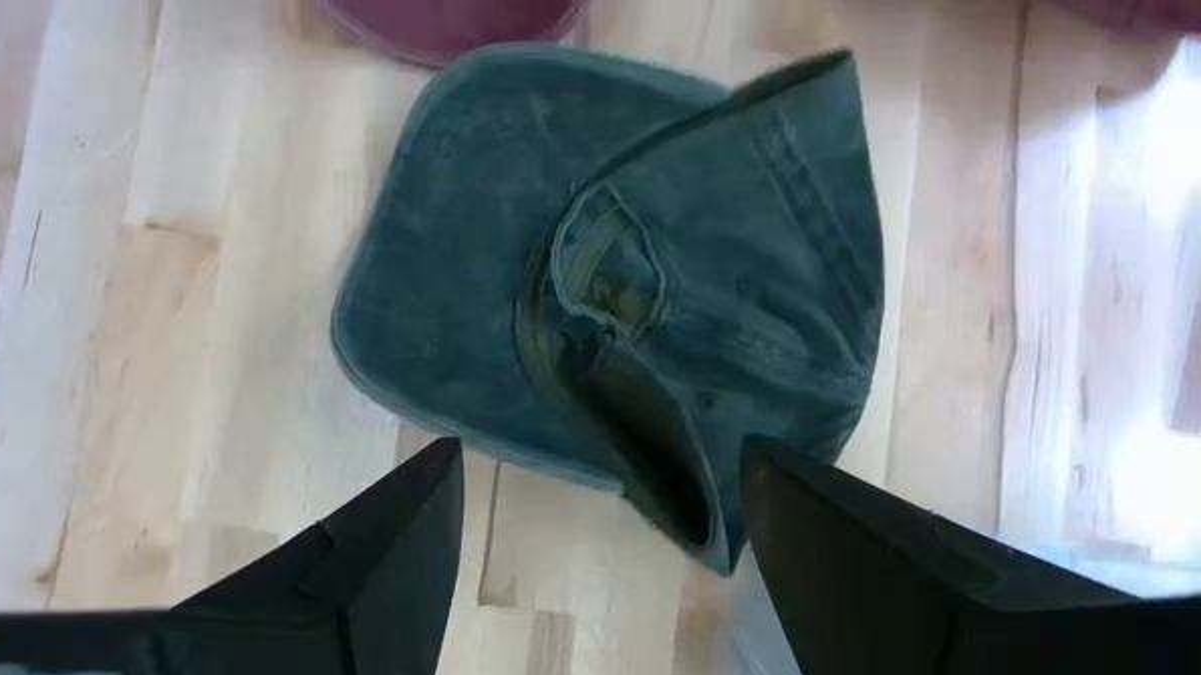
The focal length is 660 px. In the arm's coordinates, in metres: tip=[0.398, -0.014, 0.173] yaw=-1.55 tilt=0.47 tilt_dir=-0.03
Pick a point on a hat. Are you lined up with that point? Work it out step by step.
Hat: at (607, 313)
Where the gripper would land: (572, 452)
Error right in the image ≈ 0.018 m
Error up in the image ≈ 0.060 m
Image right, in the arm's axes = (cos(yaw), sin(yaw)) = (cos(-1.55), sin(-1.55)) = (0.021, -1.000)
Image up, in the arm's axes = (-sin(yaw), cos(yaw)) = (1.000, 0.021)
Move = error right · image right + error up · image up = 0.018 · (0.021, -1.000) + 0.060 · (1.000, 0.021) = (0.060, -0.017) m
New position = tip + move = (0.398, -0.014) + (0.060, -0.017) = (0.458, -0.031) m
Distance to move = √(0.060² + (-0.017)²) = 0.062 m
Lined up (within 0.02 m)? 0.062 ≥ 0.02, so no
